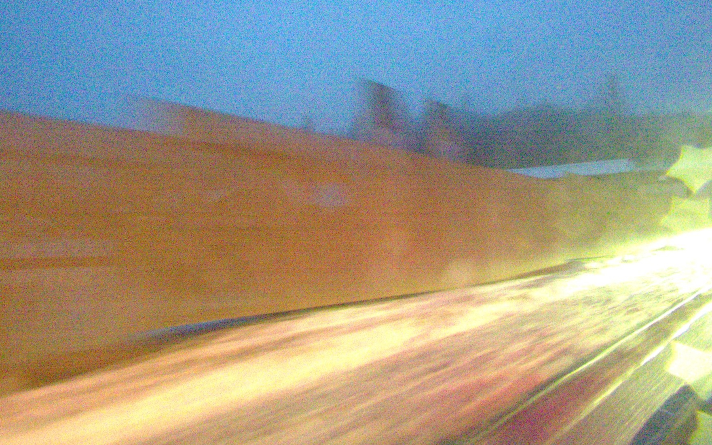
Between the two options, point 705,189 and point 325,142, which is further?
point 705,189

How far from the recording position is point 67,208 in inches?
123

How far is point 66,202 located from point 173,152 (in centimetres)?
93

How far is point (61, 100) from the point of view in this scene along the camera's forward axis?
304cm

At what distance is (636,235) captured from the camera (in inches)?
505

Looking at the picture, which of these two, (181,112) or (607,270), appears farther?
(607,270)

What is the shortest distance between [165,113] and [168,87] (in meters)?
0.24

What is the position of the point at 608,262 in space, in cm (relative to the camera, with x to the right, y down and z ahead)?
(603, 93, 976)

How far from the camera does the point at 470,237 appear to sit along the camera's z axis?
677cm

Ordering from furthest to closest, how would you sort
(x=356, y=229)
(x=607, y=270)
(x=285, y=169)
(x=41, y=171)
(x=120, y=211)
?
(x=607, y=270)
(x=356, y=229)
(x=285, y=169)
(x=120, y=211)
(x=41, y=171)

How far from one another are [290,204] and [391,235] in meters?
1.66

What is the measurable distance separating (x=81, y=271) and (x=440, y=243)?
183 inches

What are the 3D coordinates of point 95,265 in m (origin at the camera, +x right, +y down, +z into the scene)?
(-2.14, 0.34, 3.26)

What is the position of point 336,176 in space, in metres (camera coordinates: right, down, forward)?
(-0.24, -0.54, 4.91)

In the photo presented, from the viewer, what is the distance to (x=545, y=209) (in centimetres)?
864

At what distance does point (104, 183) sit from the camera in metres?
3.26

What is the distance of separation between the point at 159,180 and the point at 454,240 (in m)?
4.49

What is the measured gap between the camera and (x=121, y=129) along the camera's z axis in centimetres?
337

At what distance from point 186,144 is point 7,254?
158 cm

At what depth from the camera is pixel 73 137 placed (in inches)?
124

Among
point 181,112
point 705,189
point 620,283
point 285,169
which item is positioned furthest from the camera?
point 705,189

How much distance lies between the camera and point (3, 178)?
286 cm

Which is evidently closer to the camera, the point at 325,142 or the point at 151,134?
the point at 151,134
